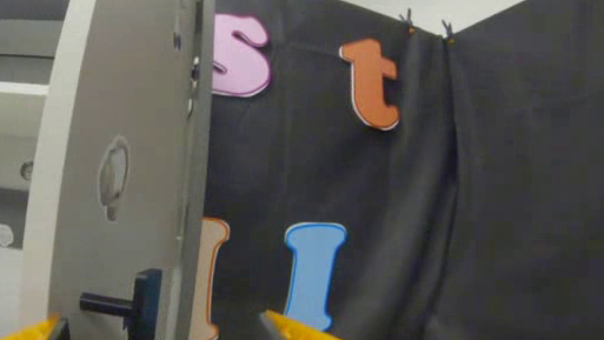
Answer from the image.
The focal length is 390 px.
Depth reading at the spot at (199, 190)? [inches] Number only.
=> 14.4
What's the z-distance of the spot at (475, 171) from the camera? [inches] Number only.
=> 35.6
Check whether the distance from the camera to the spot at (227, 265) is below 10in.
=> No.
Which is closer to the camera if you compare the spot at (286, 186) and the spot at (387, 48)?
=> spot at (286, 186)
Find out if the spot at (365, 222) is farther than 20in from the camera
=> Yes.
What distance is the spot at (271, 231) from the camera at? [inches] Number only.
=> 30.3
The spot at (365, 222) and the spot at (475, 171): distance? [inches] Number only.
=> 13.2
